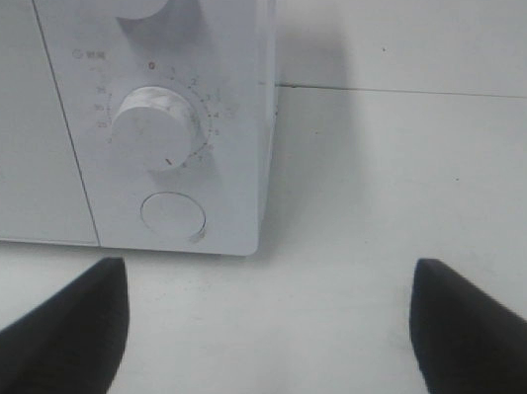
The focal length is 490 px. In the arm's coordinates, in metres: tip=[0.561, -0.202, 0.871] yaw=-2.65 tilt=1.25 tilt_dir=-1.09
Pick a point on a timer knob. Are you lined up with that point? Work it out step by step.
Timer knob: pixel (153, 125)
Where the gripper would land if lowered straight down: below the image
Gap right in the image: about -0.049 m
Gap up in the image: about 0.108 m
Image right, in the arm's axes = (cos(yaw), sin(yaw)) = (cos(-2.65), sin(-2.65)) = (-0.882, -0.472)
Image up, in the arm's axes = (-sin(yaw), cos(yaw)) = (0.472, -0.882)
Move = gap right * image right + gap up * image up = -0.049 * (-0.882, -0.472) + 0.108 * (0.472, -0.882) = (0.094, -0.072) m
Goal = tip + move = (0.561, -0.202) + (0.094, -0.072) = (0.655, -0.274) m
Length of the move = sqrt(0.094^2 + (-0.072)^2) = 0.118 m
Lined up (within 0.02 m)? 0.118 >= 0.02, so no
